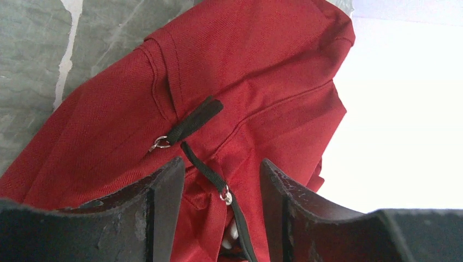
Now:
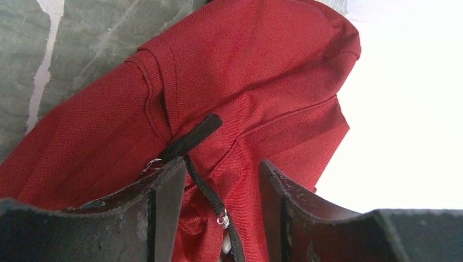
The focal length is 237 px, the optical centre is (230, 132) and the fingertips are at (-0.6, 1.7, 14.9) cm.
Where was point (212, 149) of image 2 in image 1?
[215, 131]
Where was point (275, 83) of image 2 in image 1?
[273, 71]
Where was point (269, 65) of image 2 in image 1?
[267, 55]
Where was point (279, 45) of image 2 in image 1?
[275, 35]
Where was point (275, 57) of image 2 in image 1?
[272, 47]
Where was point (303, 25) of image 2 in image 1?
[297, 16]
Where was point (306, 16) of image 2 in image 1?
[299, 7]
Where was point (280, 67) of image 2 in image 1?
[277, 57]
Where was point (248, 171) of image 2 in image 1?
[250, 154]
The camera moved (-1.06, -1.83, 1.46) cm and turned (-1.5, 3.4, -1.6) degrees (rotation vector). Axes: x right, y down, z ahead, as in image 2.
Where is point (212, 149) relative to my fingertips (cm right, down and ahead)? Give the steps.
In image 1: (215, 131)
Lens distortion: small
Without the rotation = (215, 131) rotated by (1.5, -3.4, 1.6) degrees = (201, 124)
Disparity in y = 124 - 149 = -25 px
Pixels from centre = 124 - 132 = -8 px
Depth = (focal length × move down - pixels from centre × move ahead) / disparity = (237 × (-1.83) - (-8) × 1.46) / (-25) = (-433.71 - (-11.68)) / (-25) = -422.03 / (-25) = 16.9 cm
Right of the camera = (x - centre x) × depth / focal length = (212 - 230) × 16.9 / 237 = -1.3 cm
Down from the camera = (y - centre y) × depth / focal length = (149 - 132) × 16.9 / 237 = 1.2 cm
From the fingertips = (right, down, depth) - fingertips = (-1.3, 1.2, 16.9) - (-0.6, 1.7, 14.9) = (-0.7, -0.5, 2.0) cm
Between the fingers? no
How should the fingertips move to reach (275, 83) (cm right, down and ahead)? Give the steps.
In image 1: (273, 71)
Lens distortion: small
Without the rotation = (273, 71) rotated by (1.5, -3.4, 1.6) degrees = (261, 66)
Disparity in y = 66 - 83 = -17 px
Pixels from centre = 66 - 132 = -66 px
Depth = (focal length × move down - pixels from centre × move ahead) / disparity = (237 × (-1.83) - (-66) × 1.46) / (-17) = (-433.71 - (-96.36)) / (-17) = -337.35 / (-17) = 19.8 cm
Right of the camera = (x - centre x) × depth / focal length = (275 - 230) × 19.8 / 237 = 3.8 cm
Down from the camera = (y - centre y) × depth / focal length = (83 - 132) × 19.8 / 237 = -4.1 cm
From the fingertips = (right, down, depth) - fingertips = (3.8, -4.1, 19.8) - (-0.6, 1.7, 14.9) = (4.4, -5.8, 4.9) cm
Between the fingers? no
